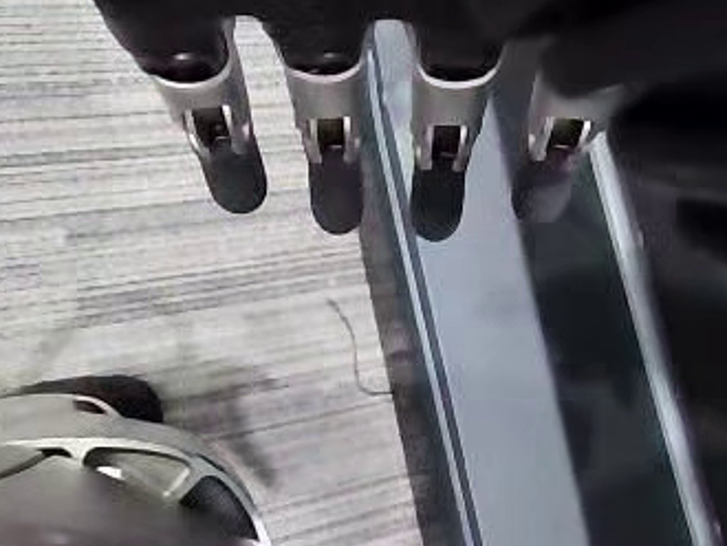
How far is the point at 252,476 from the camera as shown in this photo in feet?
1.977

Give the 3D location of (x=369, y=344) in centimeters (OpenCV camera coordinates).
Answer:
(0.6, 7.1, 65.6)

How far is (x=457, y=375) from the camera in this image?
0.526m

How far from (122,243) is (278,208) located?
0.469 ft

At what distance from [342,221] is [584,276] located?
45.0 cm

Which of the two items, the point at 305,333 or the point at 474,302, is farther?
the point at 305,333

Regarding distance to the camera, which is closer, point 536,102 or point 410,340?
point 536,102

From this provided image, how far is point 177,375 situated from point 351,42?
53.6 cm

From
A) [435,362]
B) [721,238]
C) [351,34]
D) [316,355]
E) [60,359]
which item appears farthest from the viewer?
[316,355]

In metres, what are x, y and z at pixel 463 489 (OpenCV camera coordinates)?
(0.079, 0.171, 0.505)

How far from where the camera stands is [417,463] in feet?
2.105

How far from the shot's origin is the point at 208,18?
93mm

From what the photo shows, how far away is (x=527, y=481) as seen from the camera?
0.519m

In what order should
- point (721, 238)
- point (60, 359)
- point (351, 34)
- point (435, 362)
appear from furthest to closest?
point (60, 359) → point (435, 362) → point (351, 34) → point (721, 238)

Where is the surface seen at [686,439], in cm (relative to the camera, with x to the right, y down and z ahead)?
(28.6, 14.5, 55.9)

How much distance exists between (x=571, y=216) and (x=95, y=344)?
16.77 inches

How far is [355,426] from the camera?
2.084 ft

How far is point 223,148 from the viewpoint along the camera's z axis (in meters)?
0.138

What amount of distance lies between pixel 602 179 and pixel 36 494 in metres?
0.526

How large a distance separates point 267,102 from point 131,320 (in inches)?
9.58

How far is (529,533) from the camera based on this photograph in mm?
508

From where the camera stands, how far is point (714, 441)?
56.5cm

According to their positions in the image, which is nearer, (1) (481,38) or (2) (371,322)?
(1) (481,38)
